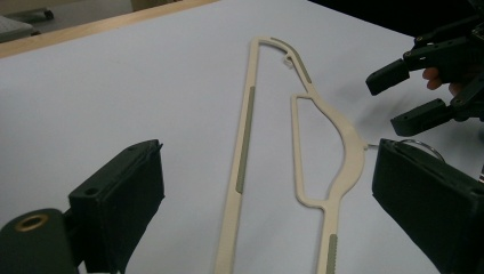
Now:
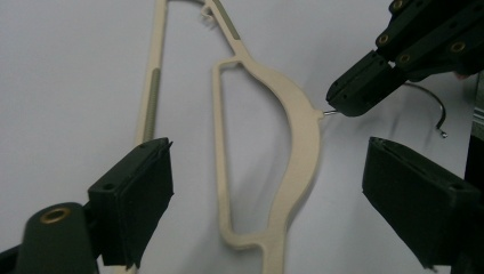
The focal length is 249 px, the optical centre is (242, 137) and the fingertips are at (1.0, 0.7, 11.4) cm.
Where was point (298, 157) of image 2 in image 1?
[350, 164]
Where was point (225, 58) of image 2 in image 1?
[300, 93]
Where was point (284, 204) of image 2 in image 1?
[339, 189]
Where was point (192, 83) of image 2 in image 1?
[277, 103]
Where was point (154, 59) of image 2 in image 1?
[251, 80]
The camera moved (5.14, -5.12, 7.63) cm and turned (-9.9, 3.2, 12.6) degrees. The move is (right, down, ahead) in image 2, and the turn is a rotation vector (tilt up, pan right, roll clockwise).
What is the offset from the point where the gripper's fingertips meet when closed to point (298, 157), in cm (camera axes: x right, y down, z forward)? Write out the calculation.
Match in image 1: (350, 164)
Lens distortion: small
With the camera's turn undone = (350, 164) rotated by (9.9, -3.2, -12.6) degrees = (333, 99)
Shift in y = 99 - 157 = -58 px
Pixels from centre = 99 - 137 = -38 px
Depth = (focal length · move down - pixels from centre · move ahead) / shift = (249 · (-5.12) - (-38) · 7.63) / (-58) = (-1274.88 - (-289.94)) / (-58) = -984.94 / (-58) = 17.0 cm
Right of the camera = (x - centre x) · depth / focal length = (298 - 242) · 17.0 / 249 = 3.8 cm
Down from the camera = (y - centre y) · depth / focal length = (157 - 137) · 17.0 / 249 = 1.4 cm
Offset = (right, down, depth) - fingertips = (3.8, 1.4, 17.0) - (1.0, 0.7, 11.4) = (2.8, 0.7, 5.6) cm
Would the fingertips close on that exact spot? no
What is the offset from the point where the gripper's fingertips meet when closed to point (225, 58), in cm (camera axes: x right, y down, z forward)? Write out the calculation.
Match in image 1: (300, 93)
Lens distortion: small
With the camera's turn undone = (300, 93) rotated by (9.9, -3.2, -12.6) degrees = (272, 37)
Shift in x = 272 - 225 = 47 px
Pixels from centre = 272 - 242 = 30 px
Depth = (focal length · move right - pixels from centre · move ahead) / shift = (249 · 5.14 - 30 · 7.63) / 47 = (1279.86 - 228.9) / 47 = 1050.96 / 47 = 22.4 cm
Right of the camera = (x - centre x) · depth / focal length = (225 - 242) · 22.4 / 249 = -1.5 cm
Down from the camera = (y - centre y) · depth / focal length = (58 - 137) · 22.4 / 249 = -7.1 cm
Offset = (right, down, depth) - fingertips = (-1.5, -7.1, 22.4) - (1.0, 0.7, 11.4) = (-2.5, -7.8, 11.0) cm
Would the fingertips close on that exact spot? no
